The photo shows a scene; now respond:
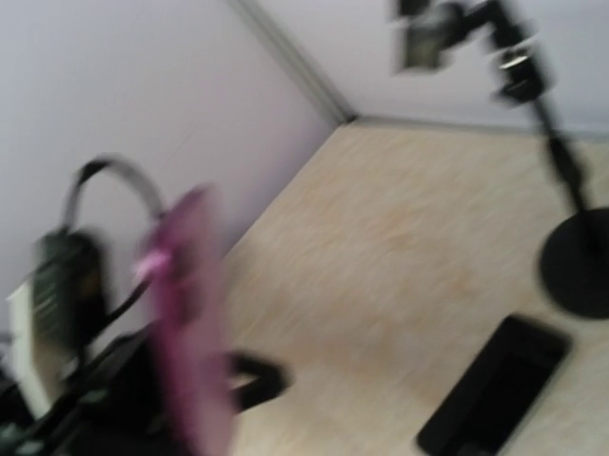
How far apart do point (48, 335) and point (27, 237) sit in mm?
587

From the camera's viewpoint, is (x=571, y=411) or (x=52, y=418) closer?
(x=52, y=418)

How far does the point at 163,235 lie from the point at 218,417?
0.103 m

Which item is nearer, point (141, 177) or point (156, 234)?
point (156, 234)

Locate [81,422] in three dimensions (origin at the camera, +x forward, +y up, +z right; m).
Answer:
(0.213, -0.094, -0.106)

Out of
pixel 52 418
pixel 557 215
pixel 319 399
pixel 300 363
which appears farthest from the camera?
pixel 300 363

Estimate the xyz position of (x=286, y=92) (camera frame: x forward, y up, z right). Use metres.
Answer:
(0.882, 0.252, -0.024)

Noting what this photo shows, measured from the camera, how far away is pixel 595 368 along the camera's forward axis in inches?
13.01

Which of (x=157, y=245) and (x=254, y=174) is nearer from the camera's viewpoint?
(x=157, y=245)

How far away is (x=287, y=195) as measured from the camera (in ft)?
2.740

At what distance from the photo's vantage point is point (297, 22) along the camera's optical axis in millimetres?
769

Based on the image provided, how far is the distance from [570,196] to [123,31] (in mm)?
679

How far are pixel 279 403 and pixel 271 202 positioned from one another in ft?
1.500

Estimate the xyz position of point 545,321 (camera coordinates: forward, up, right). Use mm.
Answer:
(385, -80, 210)

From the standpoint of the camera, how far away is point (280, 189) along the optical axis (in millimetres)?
910

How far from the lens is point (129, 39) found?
0.722 m

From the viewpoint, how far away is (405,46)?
0.224 metres

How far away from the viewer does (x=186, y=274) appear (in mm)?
176

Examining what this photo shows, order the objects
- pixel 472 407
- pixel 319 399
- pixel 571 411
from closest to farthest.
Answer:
pixel 571 411
pixel 472 407
pixel 319 399

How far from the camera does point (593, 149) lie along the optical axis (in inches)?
18.46

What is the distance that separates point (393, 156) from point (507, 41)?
1.484 ft

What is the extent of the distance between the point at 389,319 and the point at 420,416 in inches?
4.80

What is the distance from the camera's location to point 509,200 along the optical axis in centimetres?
50.2
